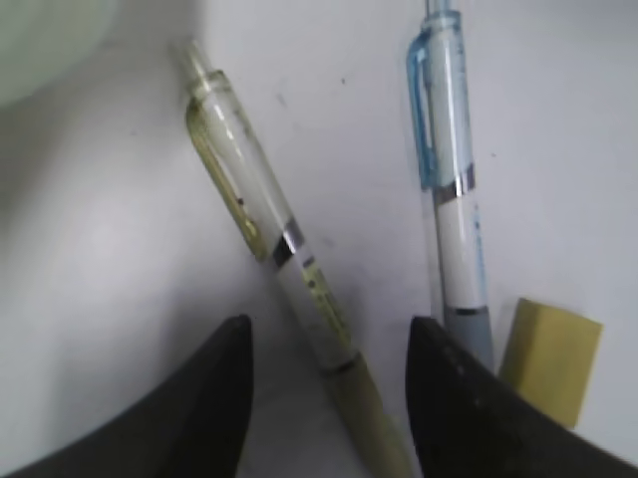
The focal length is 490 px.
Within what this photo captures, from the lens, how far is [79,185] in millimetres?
129

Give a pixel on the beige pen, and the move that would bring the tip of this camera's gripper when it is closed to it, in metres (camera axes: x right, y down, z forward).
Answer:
(290,270), offset (-0.011, -0.021, 0.018)

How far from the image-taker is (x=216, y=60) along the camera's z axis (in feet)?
0.443

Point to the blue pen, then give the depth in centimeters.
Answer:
(451, 213), 14.9 centimeters

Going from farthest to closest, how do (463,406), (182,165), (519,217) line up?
(519,217), (182,165), (463,406)

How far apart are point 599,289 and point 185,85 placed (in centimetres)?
14.3

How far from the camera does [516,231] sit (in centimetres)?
15.5

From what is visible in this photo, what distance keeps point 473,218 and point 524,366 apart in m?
0.046

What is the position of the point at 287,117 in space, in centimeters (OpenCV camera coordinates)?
(-0.9, -3.0, 13.9)

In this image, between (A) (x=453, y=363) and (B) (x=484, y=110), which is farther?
(B) (x=484, y=110)

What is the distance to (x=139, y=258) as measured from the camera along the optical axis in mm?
132

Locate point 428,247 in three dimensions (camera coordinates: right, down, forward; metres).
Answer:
(0.033, 0.008, 0.149)

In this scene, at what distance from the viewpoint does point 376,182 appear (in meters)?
0.145

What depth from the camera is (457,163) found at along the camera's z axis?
0.149m

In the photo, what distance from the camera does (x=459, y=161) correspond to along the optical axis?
5.88 inches

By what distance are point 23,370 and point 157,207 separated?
5.4cm

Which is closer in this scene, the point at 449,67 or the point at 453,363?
the point at 453,363

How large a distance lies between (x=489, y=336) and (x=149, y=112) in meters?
0.119

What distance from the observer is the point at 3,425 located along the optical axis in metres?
0.127
